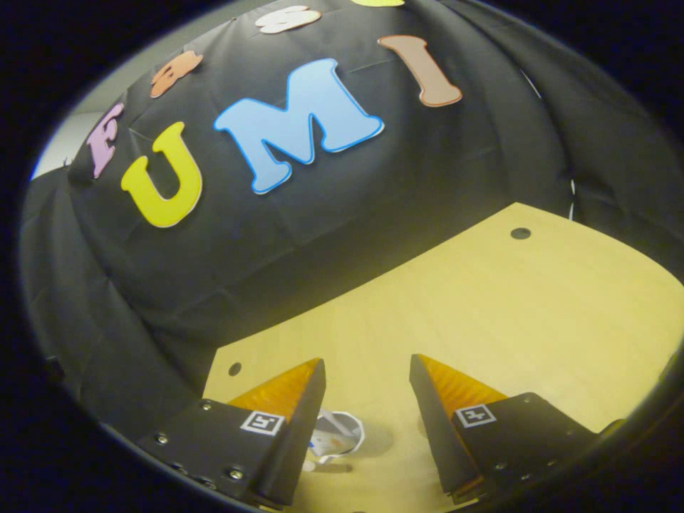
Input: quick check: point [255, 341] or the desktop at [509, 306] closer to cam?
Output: The desktop at [509, 306] is nearer the lens.
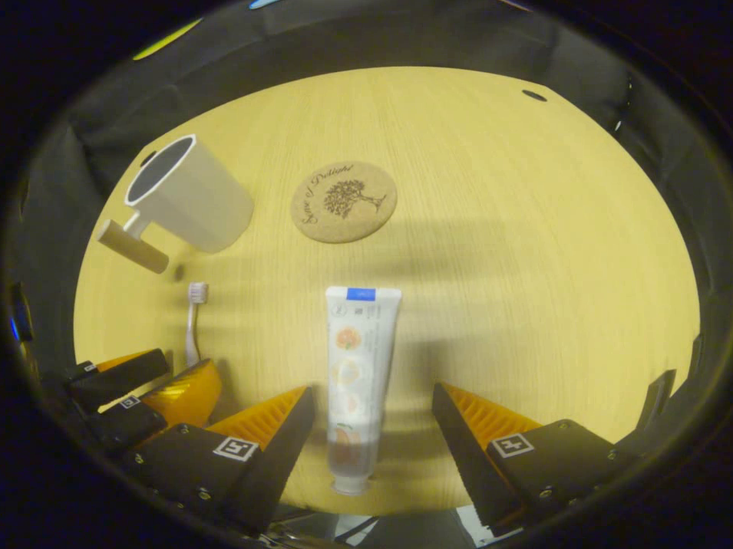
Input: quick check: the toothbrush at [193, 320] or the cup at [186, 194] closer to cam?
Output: The cup is nearer the lens.
